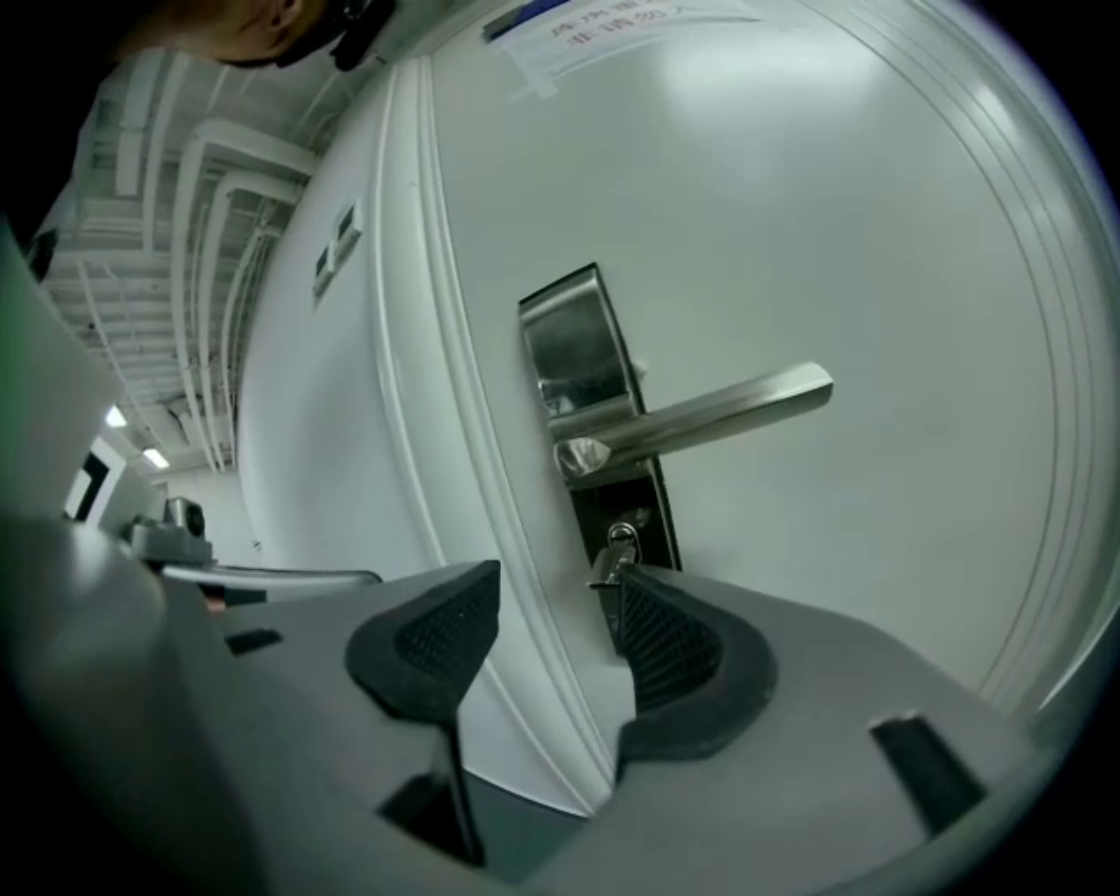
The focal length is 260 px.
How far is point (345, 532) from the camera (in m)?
0.42
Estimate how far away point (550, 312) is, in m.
0.18
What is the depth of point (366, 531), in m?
0.37
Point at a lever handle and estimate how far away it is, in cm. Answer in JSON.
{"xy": [767, 399], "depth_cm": 8.9}
